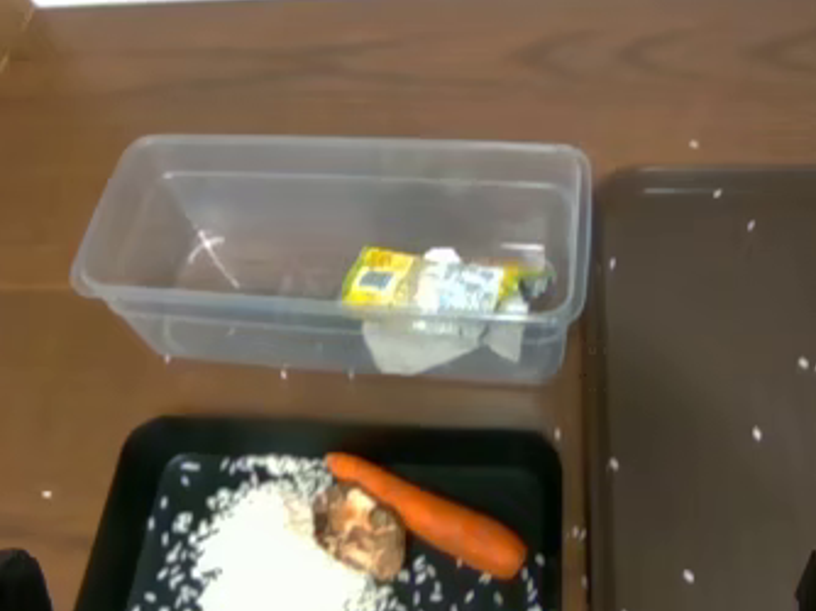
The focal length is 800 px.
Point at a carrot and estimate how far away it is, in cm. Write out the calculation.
Location: (445, 524)
Opposite edges: (329, 466), (521, 562)
Apparent size = sqrt((521 - 329)^2 + (562 - 466)^2) = 215 px
Actual size ≈ 13.1 cm
Depth = focal length * actual size / apparent size = 800 * 13.1 / 215 = 48.7 cm
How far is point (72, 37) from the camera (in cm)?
79.5
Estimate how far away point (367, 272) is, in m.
0.56
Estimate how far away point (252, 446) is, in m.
0.52
